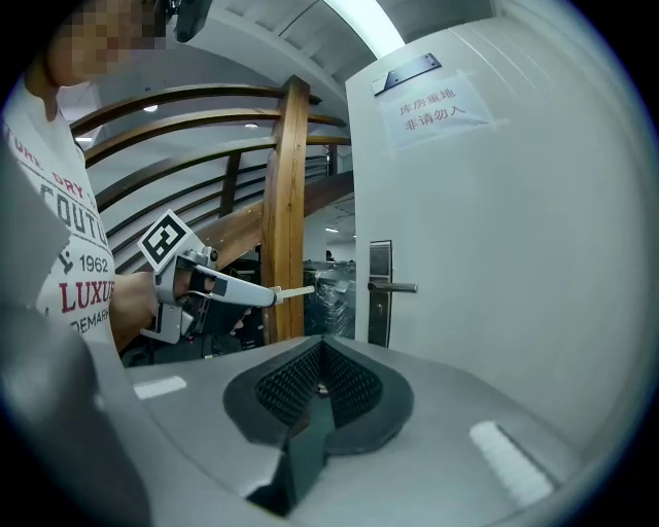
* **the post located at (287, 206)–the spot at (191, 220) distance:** 1637 mm.
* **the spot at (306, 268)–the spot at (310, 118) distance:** 1159 mm.
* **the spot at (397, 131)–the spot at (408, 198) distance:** 252 mm.
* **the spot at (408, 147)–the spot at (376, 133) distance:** 155 mm.
